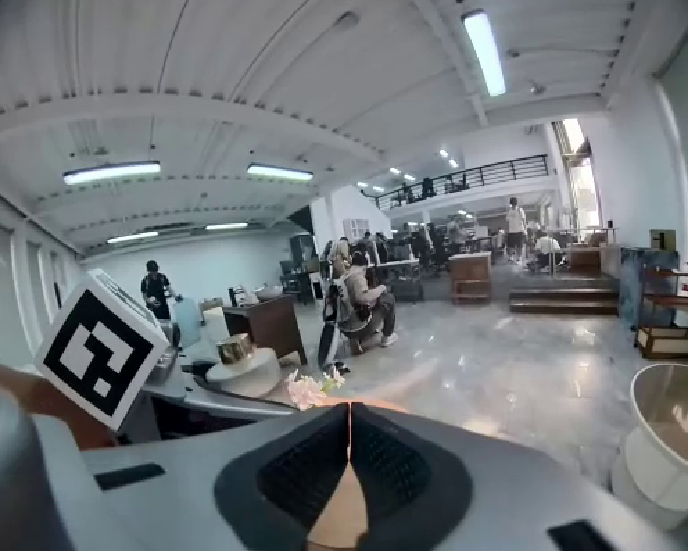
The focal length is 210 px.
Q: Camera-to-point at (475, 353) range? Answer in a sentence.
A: Relative to the camera, the point at (475, 353) sits at a depth of 154 centimeters.
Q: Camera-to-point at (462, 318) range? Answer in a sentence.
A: Relative to the camera, the point at (462, 318) sits at a depth of 236 centimeters.
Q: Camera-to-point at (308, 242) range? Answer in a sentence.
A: Relative to the camera, the point at (308, 242) sits at a depth of 519 centimeters.
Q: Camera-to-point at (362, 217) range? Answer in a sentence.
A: Relative to the camera, the point at (362, 217) sits at a depth of 490 centimeters.
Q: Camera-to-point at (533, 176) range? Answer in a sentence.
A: Relative to the camera, the point at (533, 176) sits at a depth of 310 centimeters.
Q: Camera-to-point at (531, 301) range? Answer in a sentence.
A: Relative to the camera, the point at (531, 301) sits at a depth of 210 centimeters.
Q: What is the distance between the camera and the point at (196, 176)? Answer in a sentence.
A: Relative to the camera, the point at (196, 176) sits at a depth of 288 centimeters.
